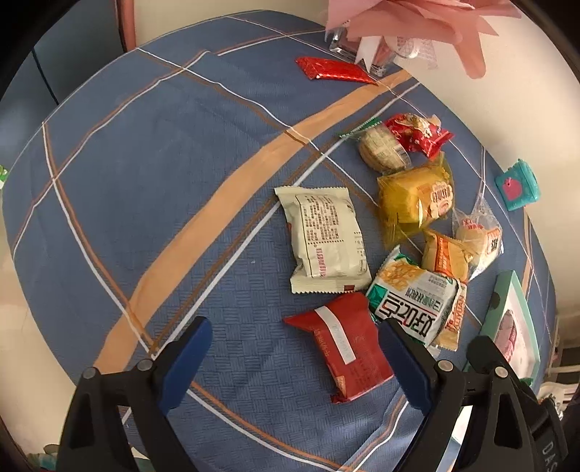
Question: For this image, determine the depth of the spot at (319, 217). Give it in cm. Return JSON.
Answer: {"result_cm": 16}

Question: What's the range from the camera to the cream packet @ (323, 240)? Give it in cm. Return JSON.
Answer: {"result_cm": 15}

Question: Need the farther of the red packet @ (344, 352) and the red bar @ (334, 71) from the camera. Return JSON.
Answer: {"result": "red bar"}

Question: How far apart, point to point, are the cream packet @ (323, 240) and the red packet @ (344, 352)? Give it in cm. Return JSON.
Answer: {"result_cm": 8}

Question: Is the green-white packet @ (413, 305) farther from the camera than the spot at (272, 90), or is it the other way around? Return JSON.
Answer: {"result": "spot at (272, 90)"}

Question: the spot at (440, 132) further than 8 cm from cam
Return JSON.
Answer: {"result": true}

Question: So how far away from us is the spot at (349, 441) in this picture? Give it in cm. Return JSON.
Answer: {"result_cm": 14}

